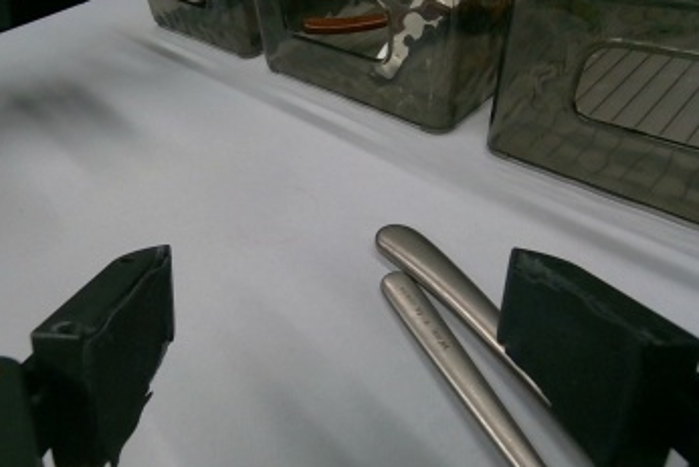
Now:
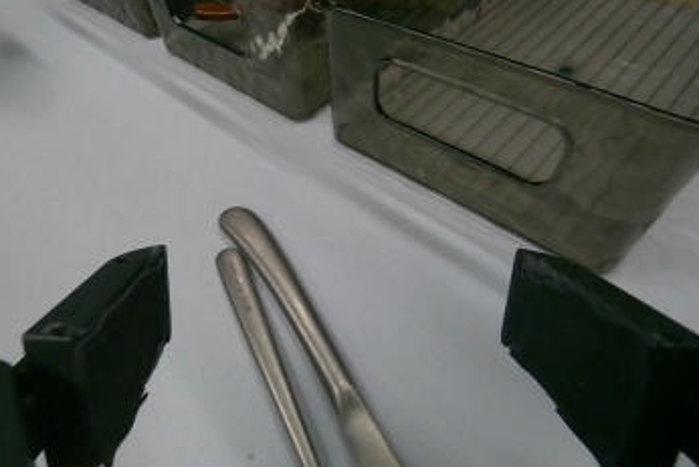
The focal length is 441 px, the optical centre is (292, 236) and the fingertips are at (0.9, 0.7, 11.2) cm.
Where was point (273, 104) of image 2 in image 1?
[408, 115]
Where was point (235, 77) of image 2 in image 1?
[356, 89]
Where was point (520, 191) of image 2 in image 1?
out of view
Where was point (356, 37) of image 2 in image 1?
[559, 17]
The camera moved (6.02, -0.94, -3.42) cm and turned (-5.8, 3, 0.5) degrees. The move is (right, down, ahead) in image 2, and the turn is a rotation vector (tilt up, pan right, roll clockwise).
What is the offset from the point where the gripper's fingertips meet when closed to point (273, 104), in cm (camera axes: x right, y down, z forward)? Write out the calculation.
Match in image 1: (408, 115)
Lens distortion: small
With the camera's turn undone = (408, 115) rotated by (5.8, -3, -0.5) degrees = (386, 66)
Disparity in x = 386 − 273 = 113 px
Pixels from centre = 386 − 292 = 94 px
Depth = (focal length × move right − pixels from centre × move ahead) / disparity = (441 × 6.02 − 94 × (-3.42)) / 113 = (2654.82 − (-321.48)) / 113 = 2976.3 / 113 = 26.3 cm
Right of the camera = (x − centre x) × depth / focal length = (273 − 292) × 26.3 / 441 = -1.1 cm
Down from the camera = (y − centre y) × depth / focal length = (104 − 236) × 26.3 / 441 = -7.9 cm
From the fingertips = (right, down, depth) − fingertips = (-1.1, -7.9, 26.3) − (0.9, 0.7, 11.2) = (-2.0, -8.6, 15.1) cm
Between the fingers? no
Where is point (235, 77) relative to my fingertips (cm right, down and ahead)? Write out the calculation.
Match in image 1: (356, 89)
Lens distortion: small
With the camera's turn undone = (356, 89) rotated by (5.8, -3, -0.5) degrees = (333, 38)
Disparity in x = 333 − 235 = 98 px
Pixels from centre = 333 − 292 = 41 px
Depth = (focal length × move right − pixels from centre × move ahead) / disparity = (441 × 6.02 − 41 × (-3.42)) / 98 = (2654.82 − (-140.22)) / 98 = 2795.04 / 98 = 28.5 cm
Right of the camera = (x − centre x) × depth / focal length = (235 − 292) × 28.5 / 441 = -3.7 cm
Down from the camera = (y − centre y) × depth / focal length = (77 − 236) × 28.5 / 441 = -10.3 cm
From the fingertips = (right, down, depth) − fingertips = (-3.7, -10.3, 28.5) − (0.9, 0.7, 11.2) = (-4.6, -11.0, 17.3) cm
Between the fingers? no
